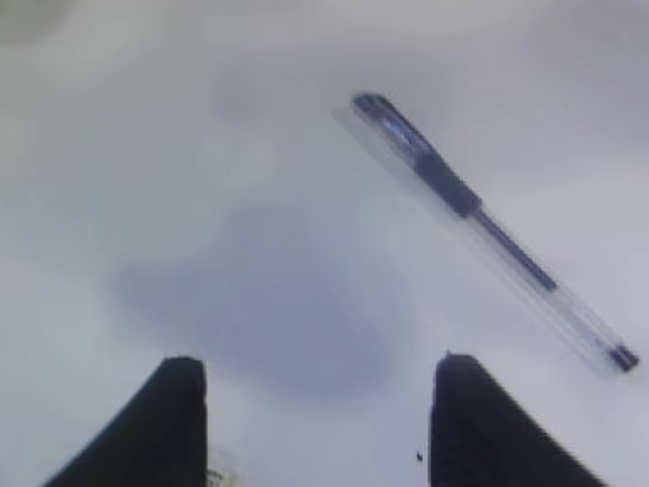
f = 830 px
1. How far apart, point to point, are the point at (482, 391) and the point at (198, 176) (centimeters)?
It comes to 23.2 cm.
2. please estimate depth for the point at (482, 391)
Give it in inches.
Around 4.2 in.
